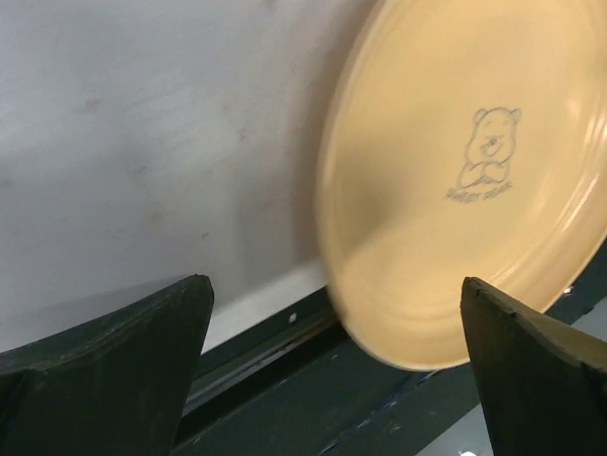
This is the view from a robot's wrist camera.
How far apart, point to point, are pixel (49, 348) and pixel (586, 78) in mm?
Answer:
The direct distance between pixel (49, 348) and pixel (586, 78) works out to 236 millimetres.
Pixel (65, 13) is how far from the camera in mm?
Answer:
In camera coordinates, pixel (65, 13) has a depth of 109 millimetres.
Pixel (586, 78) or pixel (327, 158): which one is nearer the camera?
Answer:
Checking pixel (586, 78) against pixel (327, 158), the one with less depth is pixel (327, 158).
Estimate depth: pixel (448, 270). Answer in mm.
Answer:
Looking through the camera, pixel (448, 270) is about 208 millimetres away.
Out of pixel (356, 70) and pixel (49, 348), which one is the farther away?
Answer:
Of pixel (356, 70) and pixel (49, 348), the one with the larger depth is pixel (356, 70).
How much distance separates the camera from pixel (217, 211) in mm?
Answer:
Pixel (217, 211) lies at roughly 148 millimetres from the camera.
